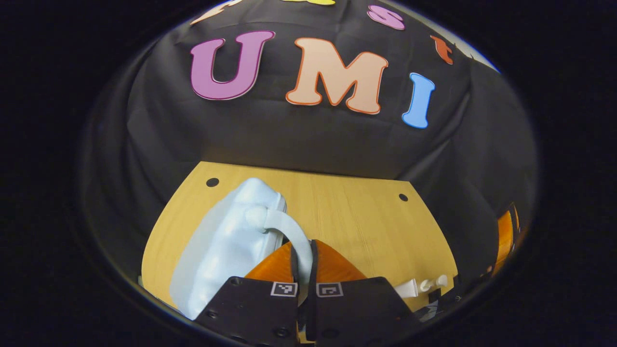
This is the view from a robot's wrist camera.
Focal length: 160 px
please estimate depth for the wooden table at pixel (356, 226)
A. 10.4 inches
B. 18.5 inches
B.
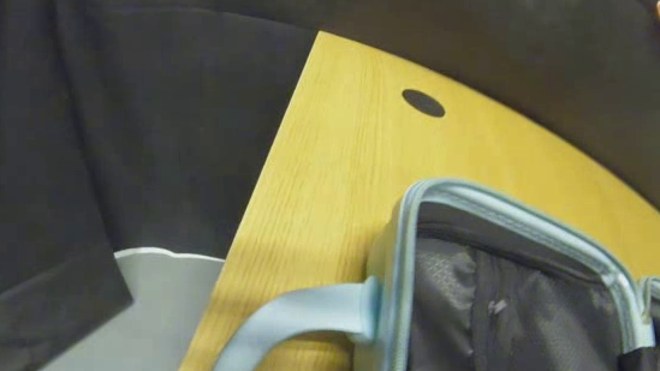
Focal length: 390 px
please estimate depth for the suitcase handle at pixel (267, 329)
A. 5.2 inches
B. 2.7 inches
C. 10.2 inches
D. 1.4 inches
A.
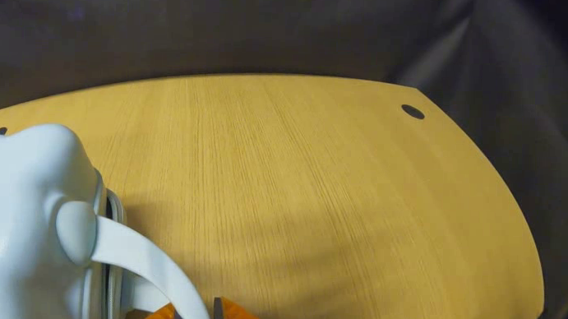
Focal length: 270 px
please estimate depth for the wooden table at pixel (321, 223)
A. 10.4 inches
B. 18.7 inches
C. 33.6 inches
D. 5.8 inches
A.
